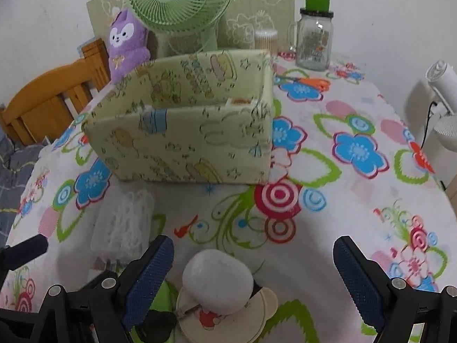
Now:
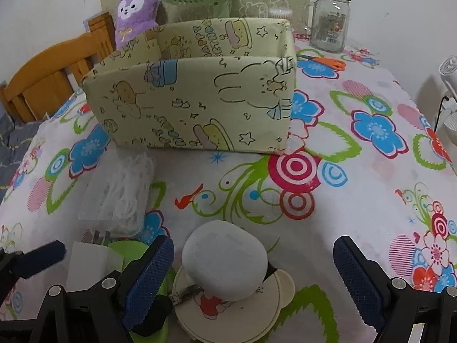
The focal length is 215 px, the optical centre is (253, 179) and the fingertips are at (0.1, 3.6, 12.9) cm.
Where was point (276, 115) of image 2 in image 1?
[257, 153]
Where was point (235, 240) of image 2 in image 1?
[225, 265]
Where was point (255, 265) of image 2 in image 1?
[243, 284]
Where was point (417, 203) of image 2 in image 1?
[395, 219]
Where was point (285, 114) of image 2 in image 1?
[265, 152]
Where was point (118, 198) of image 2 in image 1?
[124, 230]
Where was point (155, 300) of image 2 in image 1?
[159, 310]
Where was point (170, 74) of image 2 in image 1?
[161, 123]
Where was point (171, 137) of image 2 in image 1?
[167, 174]
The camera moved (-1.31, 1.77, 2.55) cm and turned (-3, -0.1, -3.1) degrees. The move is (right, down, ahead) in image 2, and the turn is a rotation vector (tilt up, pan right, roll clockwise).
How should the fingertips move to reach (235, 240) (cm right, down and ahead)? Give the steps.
In image 1: (225, 265)
Lens distortion: too large to triangulate
Depth ≈ 12.9 cm
Right of the camera = (x - centre x) * depth / focal length = (235 - 253) * 12.9 / 215 = -1.1 cm
Down from the camera = (y - centre y) * depth / focal length = (240 - 179) * 12.9 / 215 = 3.7 cm
From the fingertips = (right, down, depth) - fingertips = (-1.1, 3.7, 12.9) - (0.1, 3.6, 12.9) = (-1.2, 0.1, 0.0) cm
Is that point where the fingertips would close? yes
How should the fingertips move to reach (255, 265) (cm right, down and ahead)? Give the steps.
In image 1: (243, 284)
Lens distortion: too large to triangulate
Depth ≈ 12.1 cm
Right of the camera ≈ 0.1 cm
Down from the camera ≈ 5.1 cm
From the fingertips = (right, down, depth) - fingertips = (0.1, 5.1, 12.1) - (0.1, 3.6, 12.9) = (0.0, 1.5, -0.8) cm
Is that point where the fingertips would close? maybe
